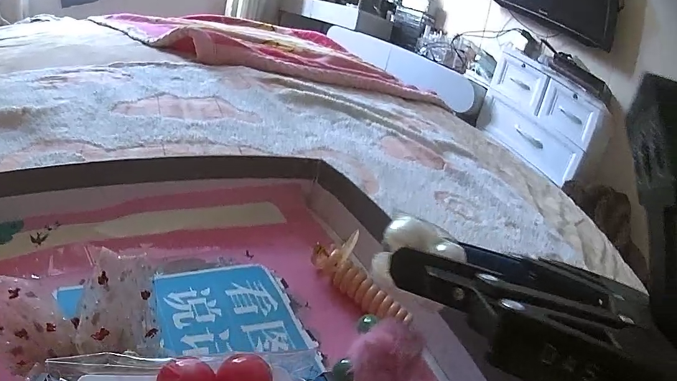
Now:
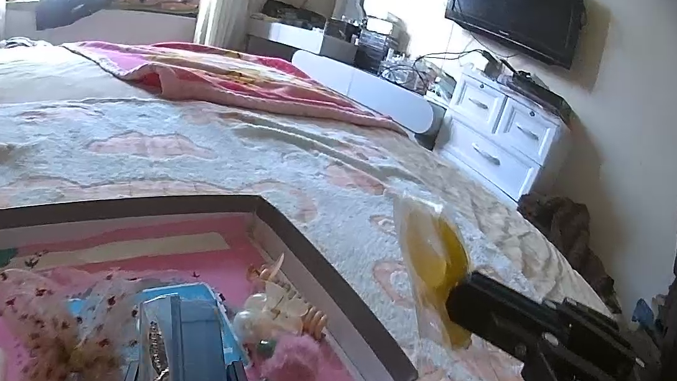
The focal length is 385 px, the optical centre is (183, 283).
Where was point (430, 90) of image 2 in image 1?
[470, 68]
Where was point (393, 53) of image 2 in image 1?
[430, 30]
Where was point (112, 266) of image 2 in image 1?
[142, 242]
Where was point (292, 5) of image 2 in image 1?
out of view
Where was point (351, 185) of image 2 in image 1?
[409, 157]
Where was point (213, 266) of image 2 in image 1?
[269, 244]
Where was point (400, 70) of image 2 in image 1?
[438, 47]
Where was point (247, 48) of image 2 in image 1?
[280, 23]
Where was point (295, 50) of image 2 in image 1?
[329, 25]
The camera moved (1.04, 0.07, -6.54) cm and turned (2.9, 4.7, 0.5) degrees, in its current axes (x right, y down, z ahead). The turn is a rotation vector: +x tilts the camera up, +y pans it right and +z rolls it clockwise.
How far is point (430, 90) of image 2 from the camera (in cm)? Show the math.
In image 1: (470, 68)
Lens distortion: too large to triangulate
Estimated depth ≈ 145.6 cm
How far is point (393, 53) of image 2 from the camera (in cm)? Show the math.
In image 1: (430, 30)
Lens distortion: too large to triangulate
Estimated depth ≈ 171.8 cm
